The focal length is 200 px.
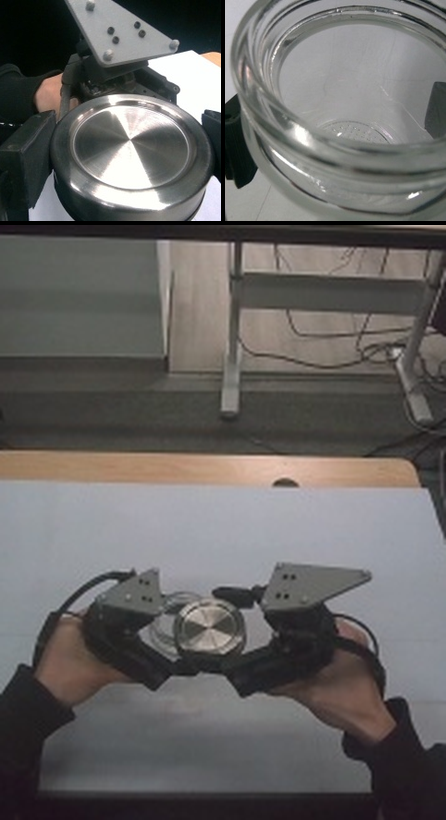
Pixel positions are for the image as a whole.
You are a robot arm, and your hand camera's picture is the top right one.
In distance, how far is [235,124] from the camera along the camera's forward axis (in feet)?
0.255

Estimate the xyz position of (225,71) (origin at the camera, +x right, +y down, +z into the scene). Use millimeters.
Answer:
(-148, -53, 272)

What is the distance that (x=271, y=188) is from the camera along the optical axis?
0.188m

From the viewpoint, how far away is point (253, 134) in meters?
0.079

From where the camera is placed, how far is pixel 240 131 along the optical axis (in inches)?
3.10

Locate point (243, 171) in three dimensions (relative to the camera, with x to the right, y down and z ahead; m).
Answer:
(-0.038, 0.025, 0.083)

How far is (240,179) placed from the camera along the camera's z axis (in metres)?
0.083

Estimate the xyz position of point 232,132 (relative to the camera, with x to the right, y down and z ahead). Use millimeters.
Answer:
(-39, 9, 77)

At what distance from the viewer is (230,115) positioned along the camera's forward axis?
8.2cm

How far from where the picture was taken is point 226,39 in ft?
1.012

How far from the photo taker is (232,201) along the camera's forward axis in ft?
0.595

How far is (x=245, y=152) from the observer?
8.0cm

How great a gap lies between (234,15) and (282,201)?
0.318m
